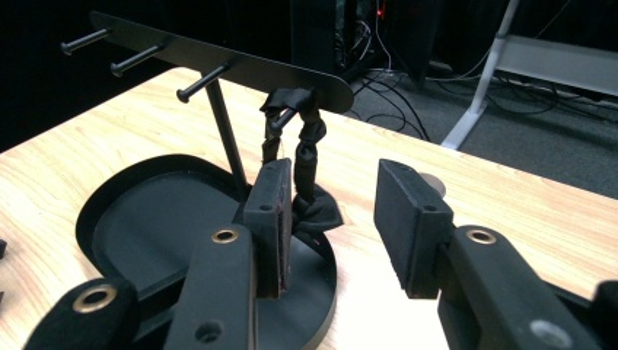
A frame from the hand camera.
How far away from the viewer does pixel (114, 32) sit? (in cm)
~26.1 centimetres
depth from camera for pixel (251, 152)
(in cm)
~43.5 centimetres
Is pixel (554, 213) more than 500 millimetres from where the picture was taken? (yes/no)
No
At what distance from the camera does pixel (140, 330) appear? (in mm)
~59 millimetres
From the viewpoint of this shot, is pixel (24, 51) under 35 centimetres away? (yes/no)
No
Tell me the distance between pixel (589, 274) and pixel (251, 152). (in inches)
~15.0 inches
